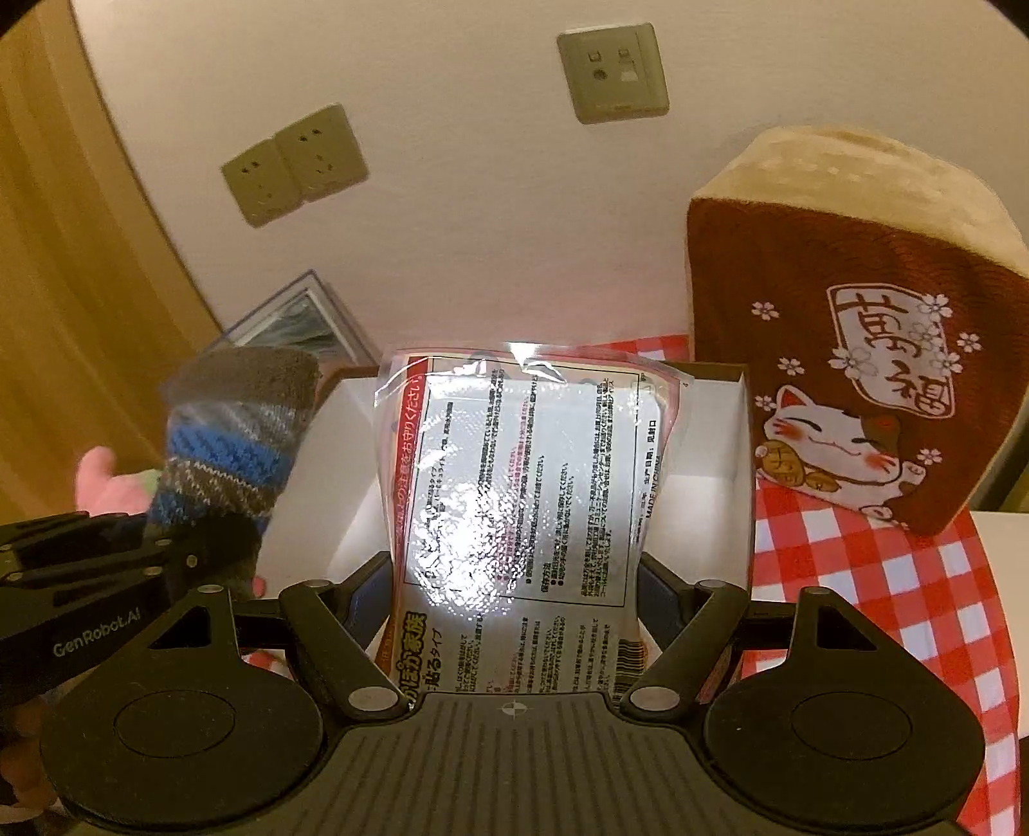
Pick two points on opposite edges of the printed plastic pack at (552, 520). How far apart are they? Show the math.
True size ≈ 7.7 cm
Edges: (389, 522), (647, 520)
Size in pixels = √((647 - 389)² + (522 - 520)²) = 258 px
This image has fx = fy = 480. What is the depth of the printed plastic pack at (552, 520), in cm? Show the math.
Distance = focal length · true size / size in pixels = 480 · 7.7 / 258 = 14.3 cm
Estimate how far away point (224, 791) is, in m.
0.03
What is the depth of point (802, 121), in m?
0.31
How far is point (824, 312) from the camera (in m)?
0.23
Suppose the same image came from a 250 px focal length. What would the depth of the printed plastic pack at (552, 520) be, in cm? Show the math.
Distance = focal length · true size / size in pixels = 250 · 7.7 / 258 = 7.5 cm
